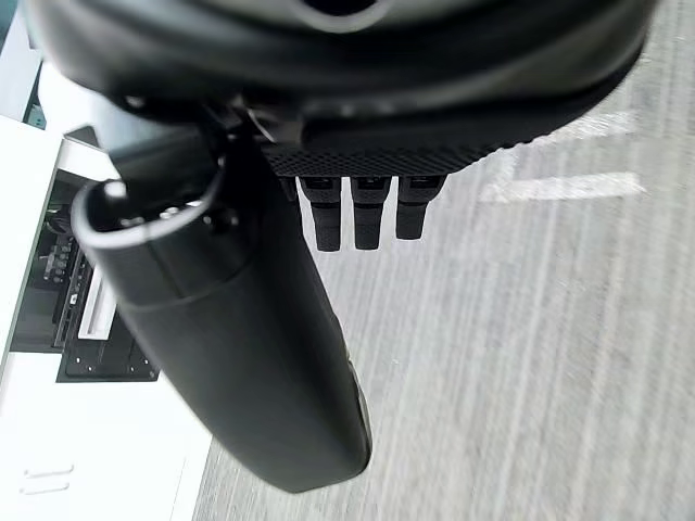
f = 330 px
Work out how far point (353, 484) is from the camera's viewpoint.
86.2 cm
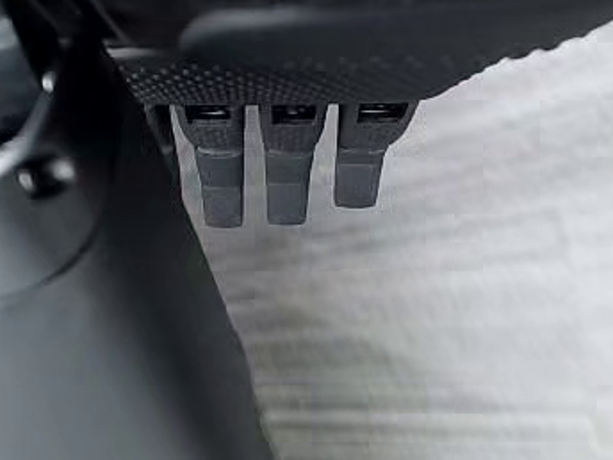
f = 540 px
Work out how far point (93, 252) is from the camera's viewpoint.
5.2 cm
